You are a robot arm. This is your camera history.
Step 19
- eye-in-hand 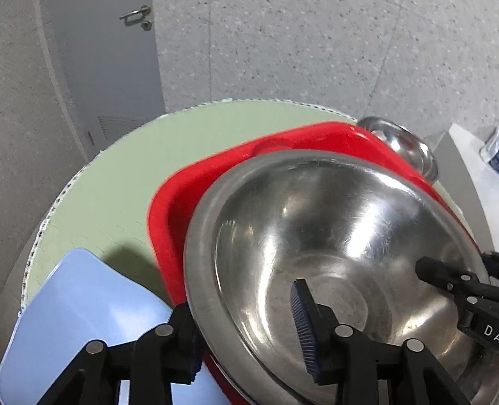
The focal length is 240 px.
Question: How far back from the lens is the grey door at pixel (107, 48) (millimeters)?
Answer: 887 mm.

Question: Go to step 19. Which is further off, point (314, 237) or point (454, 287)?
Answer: Point (314, 237).

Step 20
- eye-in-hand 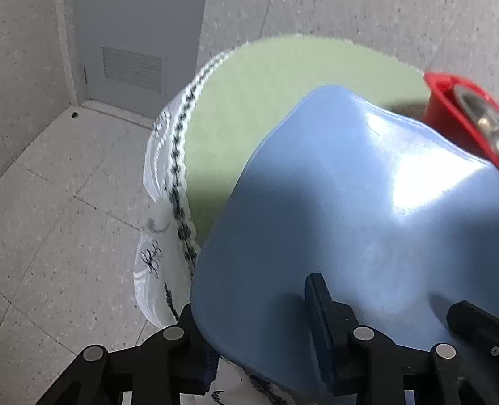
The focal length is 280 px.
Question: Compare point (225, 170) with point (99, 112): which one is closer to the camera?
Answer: Point (225, 170).

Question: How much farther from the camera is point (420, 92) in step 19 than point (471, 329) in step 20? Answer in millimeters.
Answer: 494 mm.

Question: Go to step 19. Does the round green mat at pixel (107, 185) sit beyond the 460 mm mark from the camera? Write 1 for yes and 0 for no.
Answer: 0

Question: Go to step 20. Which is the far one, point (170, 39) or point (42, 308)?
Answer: Point (170, 39).

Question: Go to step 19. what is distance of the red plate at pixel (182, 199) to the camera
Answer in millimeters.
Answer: 203 mm.

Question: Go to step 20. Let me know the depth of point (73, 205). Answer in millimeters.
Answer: 1143 mm.

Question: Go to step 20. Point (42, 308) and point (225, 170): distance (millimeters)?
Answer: 1148 mm.

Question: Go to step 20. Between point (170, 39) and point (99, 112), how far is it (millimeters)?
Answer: 708 mm.

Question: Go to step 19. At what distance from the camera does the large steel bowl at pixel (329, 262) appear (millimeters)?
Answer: 190 mm.

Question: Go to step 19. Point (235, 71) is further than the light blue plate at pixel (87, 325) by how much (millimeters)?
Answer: 639 mm.

